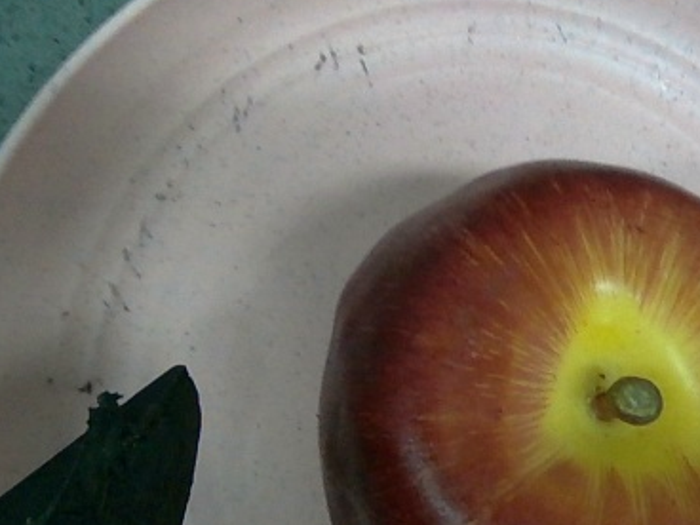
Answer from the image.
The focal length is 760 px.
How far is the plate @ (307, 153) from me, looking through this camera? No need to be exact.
17 cm.
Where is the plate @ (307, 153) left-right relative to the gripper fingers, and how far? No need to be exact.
4 cm left.
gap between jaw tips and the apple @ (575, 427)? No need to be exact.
1 cm.
